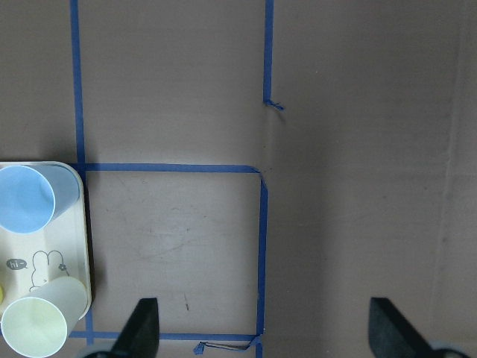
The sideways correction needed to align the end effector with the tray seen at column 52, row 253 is 27.1cm left.
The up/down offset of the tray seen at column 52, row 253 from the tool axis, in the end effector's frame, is 7.7cm down.
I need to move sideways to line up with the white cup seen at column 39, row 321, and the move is 27.7cm left.
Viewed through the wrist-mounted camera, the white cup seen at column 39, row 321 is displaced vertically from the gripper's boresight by 15.8cm down.
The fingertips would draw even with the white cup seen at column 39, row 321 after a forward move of 27.1cm.
